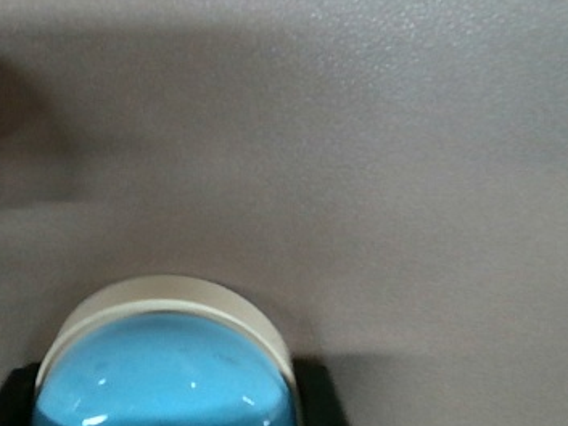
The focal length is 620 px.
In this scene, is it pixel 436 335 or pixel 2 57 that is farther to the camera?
pixel 436 335

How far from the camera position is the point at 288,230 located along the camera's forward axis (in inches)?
5.77

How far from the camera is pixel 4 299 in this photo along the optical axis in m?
0.143

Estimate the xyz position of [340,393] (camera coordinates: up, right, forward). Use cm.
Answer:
(-4.4, 1.3, 15.9)

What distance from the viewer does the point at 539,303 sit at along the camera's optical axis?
0.159 m

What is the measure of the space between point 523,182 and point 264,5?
0.236ft

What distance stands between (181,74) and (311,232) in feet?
0.154

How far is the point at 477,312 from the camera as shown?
15.7 cm

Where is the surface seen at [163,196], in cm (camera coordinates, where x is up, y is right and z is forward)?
(0.4, -2.8, 14.1)

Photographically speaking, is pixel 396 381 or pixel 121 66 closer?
pixel 121 66

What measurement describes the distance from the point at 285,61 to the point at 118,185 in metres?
0.047

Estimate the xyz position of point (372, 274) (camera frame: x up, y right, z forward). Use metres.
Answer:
(-0.014, 0.020, 0.152)

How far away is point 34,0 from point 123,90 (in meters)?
0.027

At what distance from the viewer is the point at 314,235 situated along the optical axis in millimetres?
148

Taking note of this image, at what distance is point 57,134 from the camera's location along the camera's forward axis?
0.134m

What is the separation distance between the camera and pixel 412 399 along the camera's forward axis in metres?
0.162

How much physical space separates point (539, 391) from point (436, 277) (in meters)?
0.041

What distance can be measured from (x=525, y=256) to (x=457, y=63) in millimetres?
49

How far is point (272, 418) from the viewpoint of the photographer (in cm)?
13.0

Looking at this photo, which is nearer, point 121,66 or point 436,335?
point 121,66

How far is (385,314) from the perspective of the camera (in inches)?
6.10
